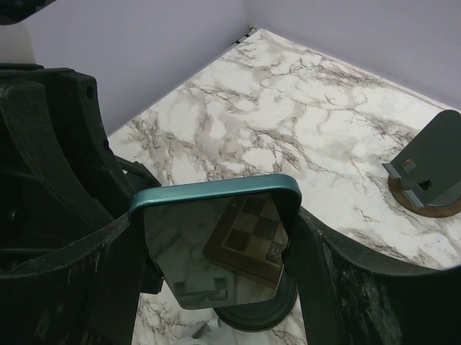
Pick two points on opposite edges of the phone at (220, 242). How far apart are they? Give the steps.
Actual size ≈ 6.5 cm
Edge pixels: (149, 251), (288, 235)
Size in the image = √((288 − 149)² + (251 − 235)²) = 140 px
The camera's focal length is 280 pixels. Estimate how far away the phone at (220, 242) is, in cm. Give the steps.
Depth = focal length × actual size / size in the image = 280 × 6.5 / 140 = 13.0 cm
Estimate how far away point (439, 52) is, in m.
0.396
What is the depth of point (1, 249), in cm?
12.7
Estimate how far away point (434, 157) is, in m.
0.308
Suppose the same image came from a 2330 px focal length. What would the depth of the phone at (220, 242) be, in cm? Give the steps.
Depth = focal length × actual size / size in the image = 2330 × 6.5 / 140 = 108.2 cm
